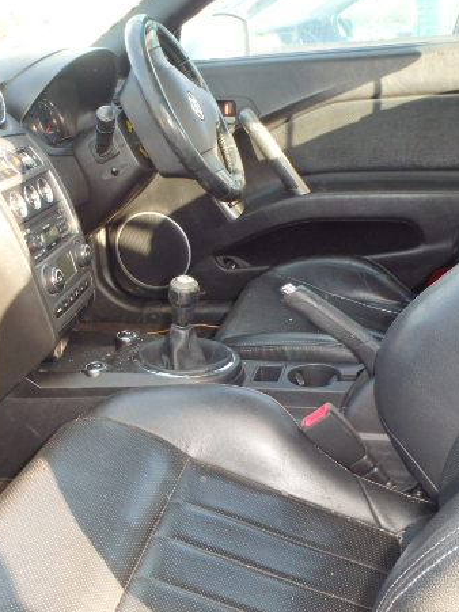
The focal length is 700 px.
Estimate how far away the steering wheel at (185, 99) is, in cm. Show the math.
Endpoints: (131, 16), (228, 203)
True size ~ 39.4 cm
Apparent size = sqrt((228 - 131)**2 + (203 - 16)**2) = 211 px
Depth = focal length * true size / apparent size = 700 * 39.4 / 211 = 130.7 cm
